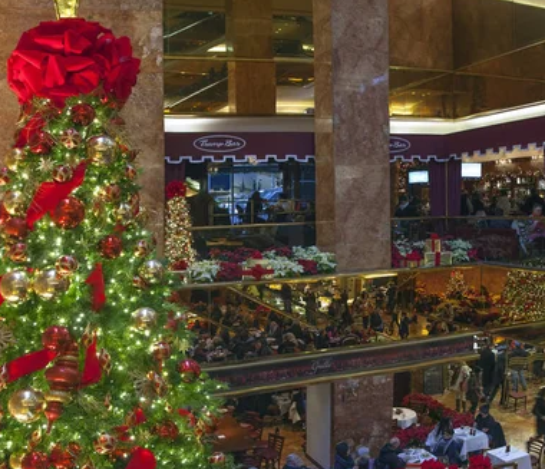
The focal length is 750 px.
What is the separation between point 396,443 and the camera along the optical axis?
1277cm

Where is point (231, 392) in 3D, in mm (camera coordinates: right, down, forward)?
(-621, 2395, 11333)

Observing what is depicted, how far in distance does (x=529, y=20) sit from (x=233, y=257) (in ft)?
40.4

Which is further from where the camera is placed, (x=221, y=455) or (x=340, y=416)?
(x=340, y=416)

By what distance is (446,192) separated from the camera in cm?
2067

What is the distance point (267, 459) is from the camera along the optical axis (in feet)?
41.7

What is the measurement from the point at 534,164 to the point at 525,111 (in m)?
1.81

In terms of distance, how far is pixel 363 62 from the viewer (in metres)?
14.0

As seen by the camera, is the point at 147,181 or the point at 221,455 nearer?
the point at 221,455

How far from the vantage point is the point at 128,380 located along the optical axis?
424 cm

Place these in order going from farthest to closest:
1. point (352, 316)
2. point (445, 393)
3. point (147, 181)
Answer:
1. point (445, 393)
2. point (352, 316)
3. point (147, 181)

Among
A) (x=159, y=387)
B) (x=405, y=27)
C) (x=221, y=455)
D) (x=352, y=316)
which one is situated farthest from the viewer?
(x=405, y=27)

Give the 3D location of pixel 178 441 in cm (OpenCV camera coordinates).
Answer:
(-57, 126, 454)

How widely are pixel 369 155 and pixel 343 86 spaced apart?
1.33 metres

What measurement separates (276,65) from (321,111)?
5.96 meters

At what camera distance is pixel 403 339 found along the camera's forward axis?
13.4 metres

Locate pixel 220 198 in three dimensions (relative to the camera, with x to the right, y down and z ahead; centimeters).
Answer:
(-126, -85, 1824)

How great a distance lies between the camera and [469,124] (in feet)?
74.8

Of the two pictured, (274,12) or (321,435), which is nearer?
(321,435)

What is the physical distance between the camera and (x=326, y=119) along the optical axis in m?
14.0

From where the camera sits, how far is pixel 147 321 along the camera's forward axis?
4.24 m

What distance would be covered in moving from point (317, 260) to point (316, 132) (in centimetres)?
251

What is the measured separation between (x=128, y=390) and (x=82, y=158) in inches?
52.9
